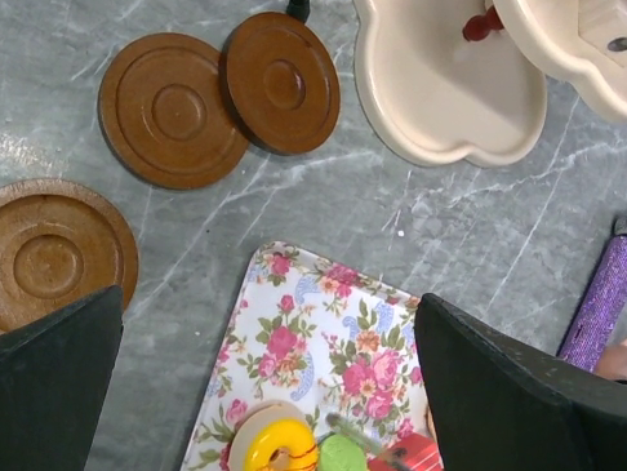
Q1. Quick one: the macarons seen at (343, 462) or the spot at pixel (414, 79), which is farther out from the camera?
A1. The spot at pixel (414, 79)

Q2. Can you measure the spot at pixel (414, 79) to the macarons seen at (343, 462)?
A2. 34.3 centimeters

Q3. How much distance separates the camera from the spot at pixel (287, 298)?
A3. 40.3 centimeters

